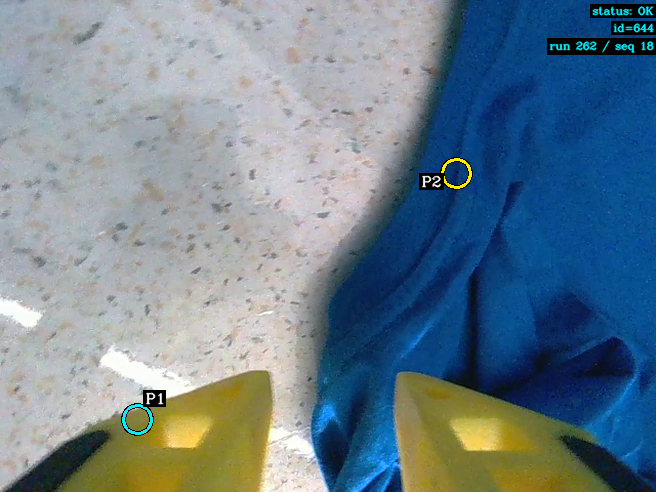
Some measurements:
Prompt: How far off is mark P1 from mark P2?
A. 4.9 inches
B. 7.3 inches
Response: A. 4.9 inches

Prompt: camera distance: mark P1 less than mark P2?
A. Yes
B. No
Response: A. Yes

